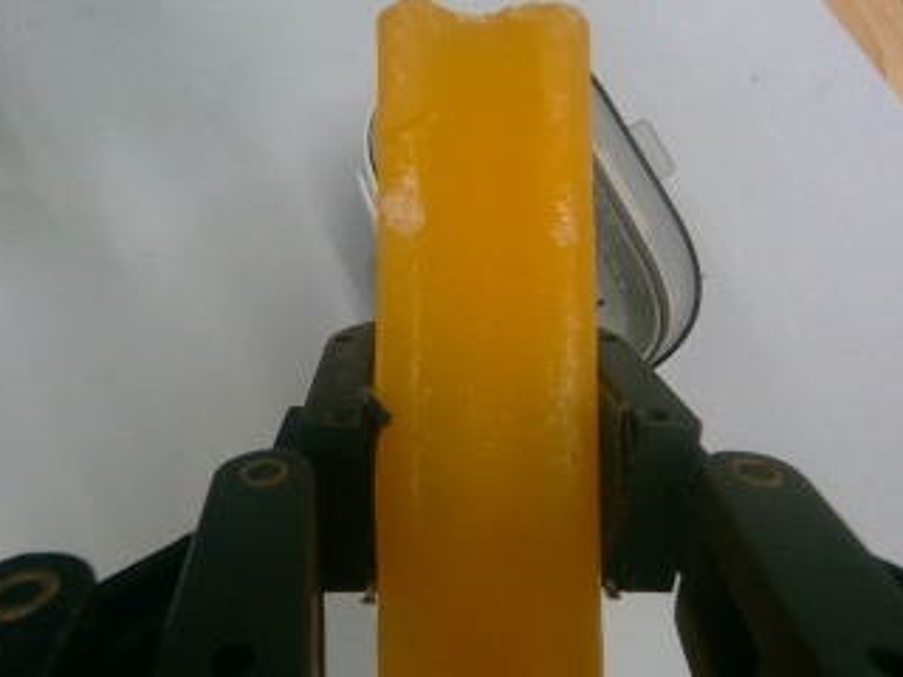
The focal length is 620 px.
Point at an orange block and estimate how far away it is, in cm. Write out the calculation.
Position in the image: (483, 334)
Edges: (376, 338), (594, 338)
Size in pixels = 594 - 376 = 218 px
Actual size ≈ 3.0 cm
Distance = focal length · actual size / size in pixels = 620 · 3.0 / 218 = 8.5 cm
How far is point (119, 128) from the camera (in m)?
0.252
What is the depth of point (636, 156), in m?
0.190
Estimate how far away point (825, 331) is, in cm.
25.2
